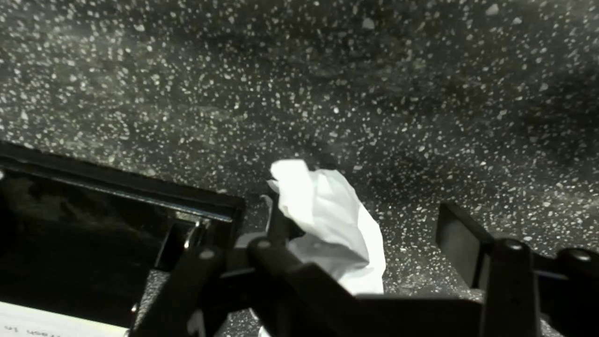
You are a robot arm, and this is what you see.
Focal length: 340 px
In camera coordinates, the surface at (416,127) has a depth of 164 mm.
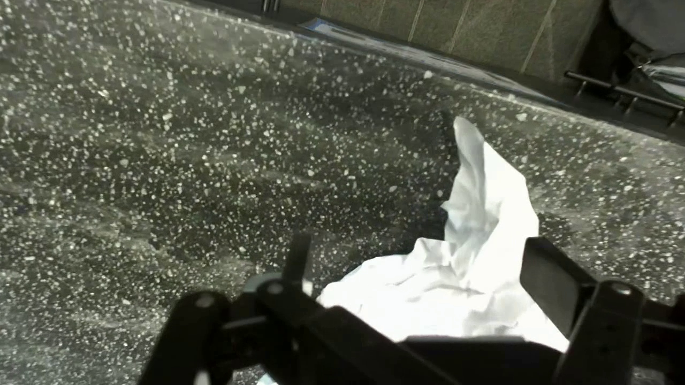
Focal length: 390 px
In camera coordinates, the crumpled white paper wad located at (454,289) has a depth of 231 mm.
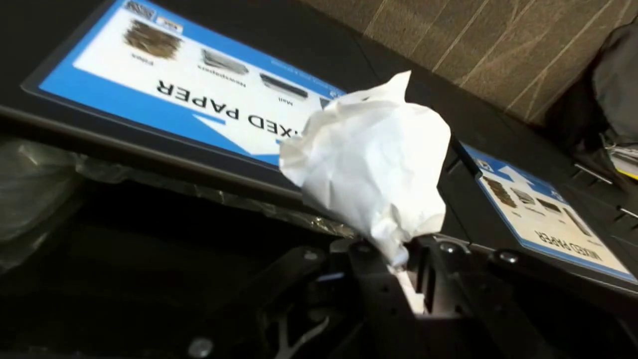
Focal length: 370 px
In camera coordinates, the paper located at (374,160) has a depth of 139 mm.
